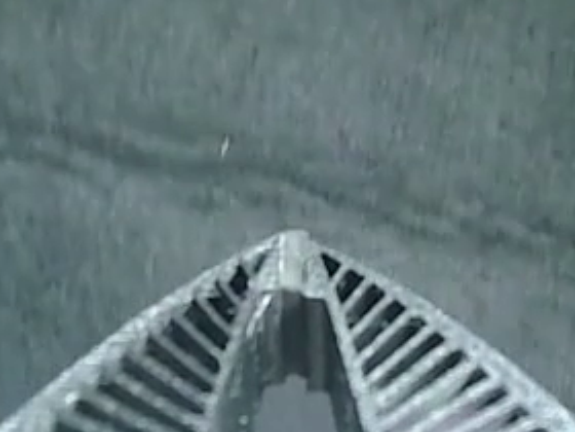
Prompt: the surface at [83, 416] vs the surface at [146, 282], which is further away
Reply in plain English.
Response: As for the surface at [83, 416] and the surface at [146, 282], the farther away is the surface at [146, 282].

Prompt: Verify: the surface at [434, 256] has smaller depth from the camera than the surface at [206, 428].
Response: no

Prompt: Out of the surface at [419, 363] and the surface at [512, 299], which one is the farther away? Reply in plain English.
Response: Of the surface at [419, 363] and the surface at [512, 299], the more distant from the viewpoint is the surface at [512, 299].

